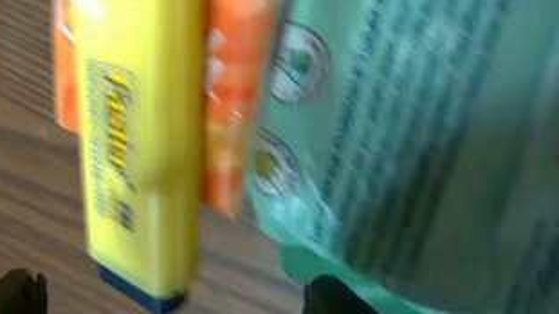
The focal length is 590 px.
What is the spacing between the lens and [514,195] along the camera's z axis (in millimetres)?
93

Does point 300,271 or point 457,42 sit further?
point 300,271

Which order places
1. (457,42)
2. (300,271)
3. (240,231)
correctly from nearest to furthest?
(457,42) → (300,271) → (240,231)

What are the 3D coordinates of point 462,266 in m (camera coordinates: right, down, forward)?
(0.028, 0.016, 0.099)

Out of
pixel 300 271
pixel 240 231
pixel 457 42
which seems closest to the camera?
pixel 457 42

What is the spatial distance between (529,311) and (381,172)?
0.098ft

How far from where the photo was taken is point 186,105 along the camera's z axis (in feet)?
0.33

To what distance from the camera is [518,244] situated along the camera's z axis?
95 mm

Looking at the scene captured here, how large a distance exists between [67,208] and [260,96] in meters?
0.11

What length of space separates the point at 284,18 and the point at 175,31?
18mm

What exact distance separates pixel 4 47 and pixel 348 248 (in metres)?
0.12

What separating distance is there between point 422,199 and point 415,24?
2.7 centimetres

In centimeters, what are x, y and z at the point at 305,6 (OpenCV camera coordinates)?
(0.4, -2.3, 9.0)

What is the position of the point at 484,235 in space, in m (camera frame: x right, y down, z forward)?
(0.030, 0.011, 0.096)

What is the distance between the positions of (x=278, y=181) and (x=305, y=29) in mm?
27

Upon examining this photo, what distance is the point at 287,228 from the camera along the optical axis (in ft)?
0.35

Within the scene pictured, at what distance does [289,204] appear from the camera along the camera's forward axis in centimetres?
10.5

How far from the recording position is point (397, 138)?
0.307 ft

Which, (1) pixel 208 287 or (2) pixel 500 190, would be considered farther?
(1) pixel 208 287

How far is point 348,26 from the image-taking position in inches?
3.50

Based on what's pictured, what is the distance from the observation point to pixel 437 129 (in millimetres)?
91

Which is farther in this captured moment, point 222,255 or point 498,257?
point 222,255

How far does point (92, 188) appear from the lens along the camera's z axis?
11.5 centimetres
